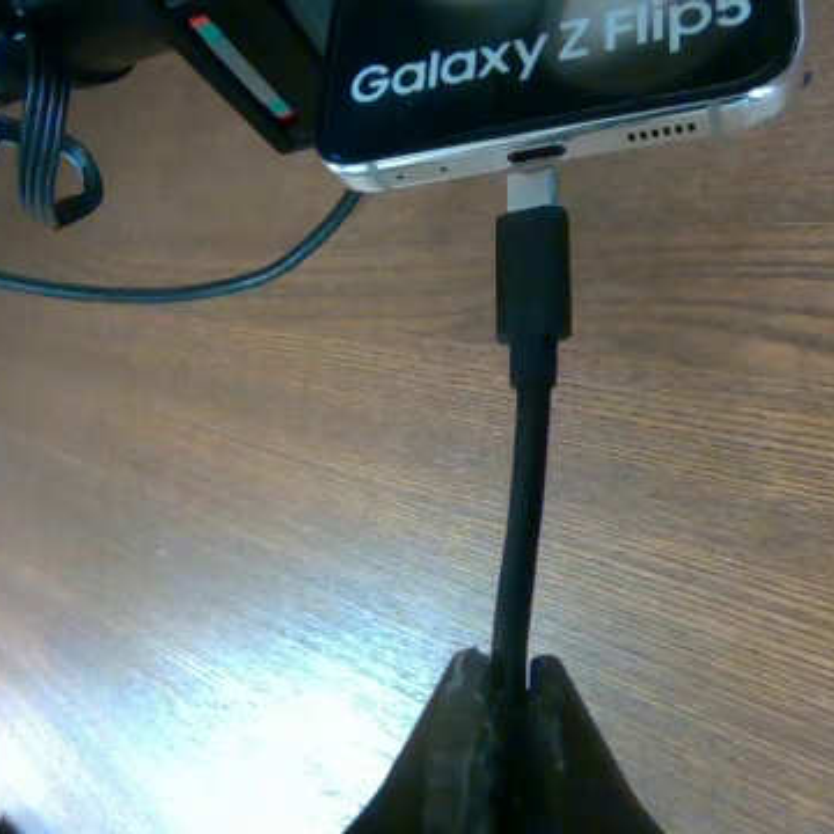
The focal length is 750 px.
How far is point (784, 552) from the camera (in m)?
0.21
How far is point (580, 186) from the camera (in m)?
0.26
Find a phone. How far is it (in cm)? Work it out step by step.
Position in the image: (476, 84)
Endpoints: (323, 96), (791, 96)
Size in pixels = 791 − 323 = 468 px
Actual size ≈ 6.8 cm
Distance from the camera = focal length × actual size / size in pixels = 750 × 6.8 / 468 = 10.9 cm
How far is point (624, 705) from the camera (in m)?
0.23
